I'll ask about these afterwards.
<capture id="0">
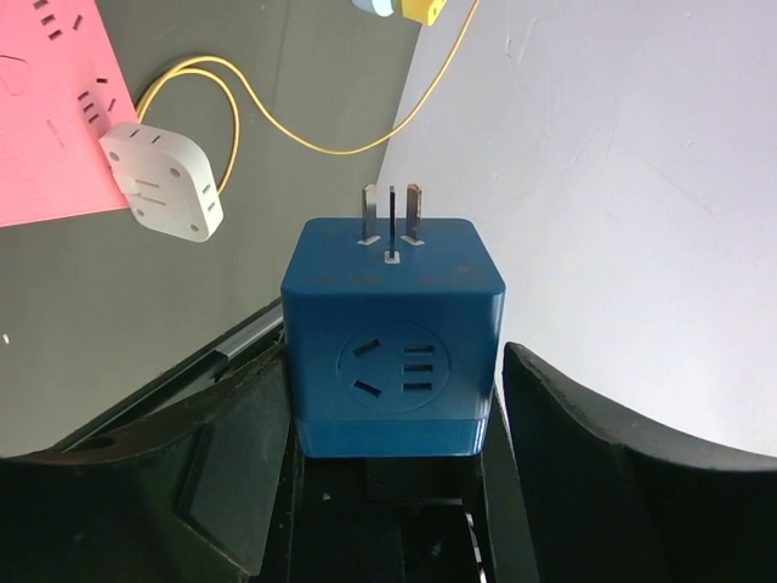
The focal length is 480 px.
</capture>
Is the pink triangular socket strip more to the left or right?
left
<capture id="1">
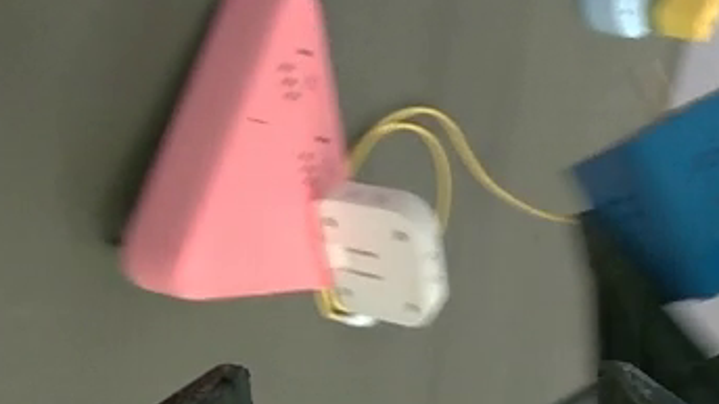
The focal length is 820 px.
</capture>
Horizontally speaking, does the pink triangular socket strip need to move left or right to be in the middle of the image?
right
